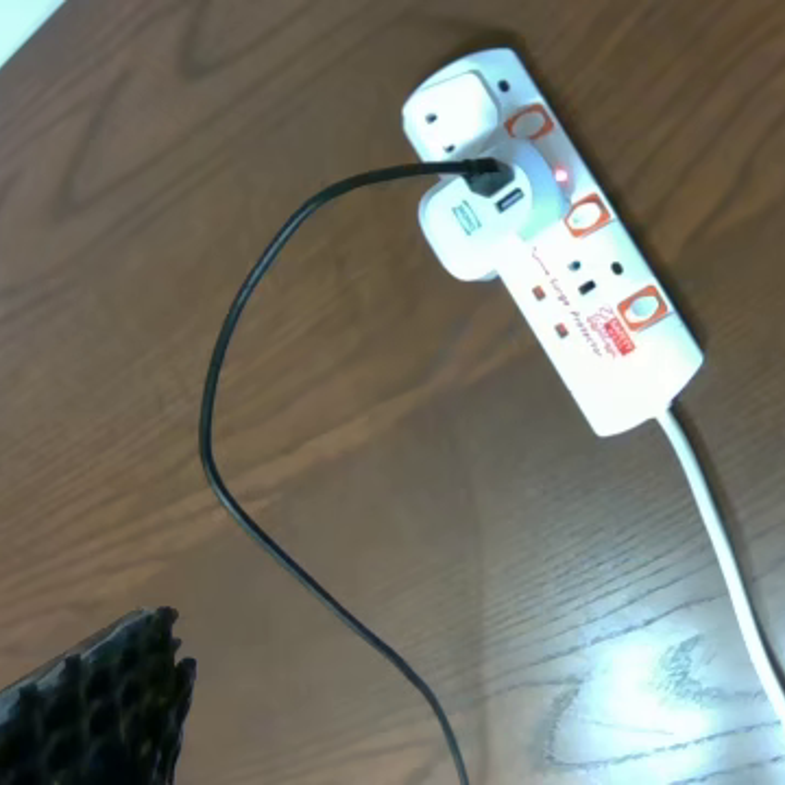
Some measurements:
Q1. How long is a straight line from the fingertips to the white adapter at pixel (524, 227) in millimeters?
A1. approx. 261 mm

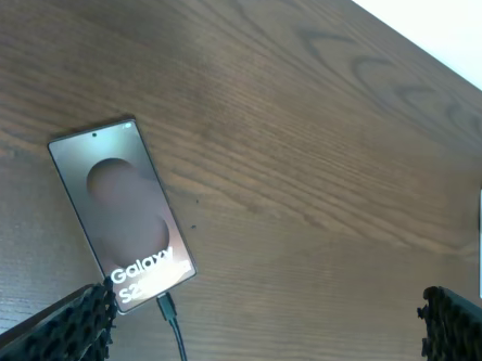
Q2. How long is a straight line from the fingertips to the phone at pixel (109, 176) in millimeters?
A2. approx. 269 mm

